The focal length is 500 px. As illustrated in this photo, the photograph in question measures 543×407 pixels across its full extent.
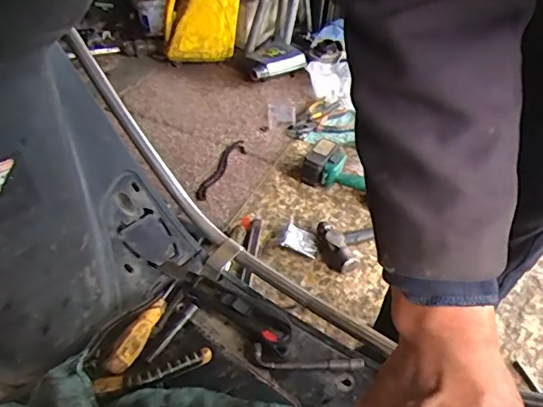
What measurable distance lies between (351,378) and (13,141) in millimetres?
384

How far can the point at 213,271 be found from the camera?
61.8 cm

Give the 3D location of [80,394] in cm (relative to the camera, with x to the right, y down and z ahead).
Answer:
(-16.9, 16.9, 44.3)

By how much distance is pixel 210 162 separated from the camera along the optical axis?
1.293 metres

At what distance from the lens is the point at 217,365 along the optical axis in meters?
0.518

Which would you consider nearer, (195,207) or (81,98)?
(81,98)

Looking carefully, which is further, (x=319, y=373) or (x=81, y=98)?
(x=81, y=98)

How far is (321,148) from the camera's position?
1234 millimetres

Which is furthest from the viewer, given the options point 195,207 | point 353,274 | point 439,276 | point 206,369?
point 353,274

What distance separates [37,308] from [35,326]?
2.0 cm

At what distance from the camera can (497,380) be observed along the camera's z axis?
0.278 metres

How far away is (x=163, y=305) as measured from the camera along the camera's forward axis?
0.557 m

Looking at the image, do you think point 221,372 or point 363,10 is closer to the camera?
point 363,10

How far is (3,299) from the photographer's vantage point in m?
0.448

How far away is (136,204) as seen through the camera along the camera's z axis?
2.056 ft

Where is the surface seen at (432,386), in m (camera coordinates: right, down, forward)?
(0.090, 0.103, 0.282)

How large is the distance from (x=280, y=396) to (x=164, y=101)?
3.997ft

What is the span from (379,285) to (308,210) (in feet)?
0.828

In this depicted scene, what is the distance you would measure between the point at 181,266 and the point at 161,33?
4.615 feet

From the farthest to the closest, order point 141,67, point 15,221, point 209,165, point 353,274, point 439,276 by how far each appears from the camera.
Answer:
point 141,67, point 209,165, point 353,274, point 15,221, point 439,276

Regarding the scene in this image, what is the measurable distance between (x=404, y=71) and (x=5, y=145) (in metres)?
0.324

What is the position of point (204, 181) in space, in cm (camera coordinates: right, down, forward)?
(-16.6, -5.4, 122.5)

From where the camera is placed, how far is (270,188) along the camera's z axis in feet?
4.011
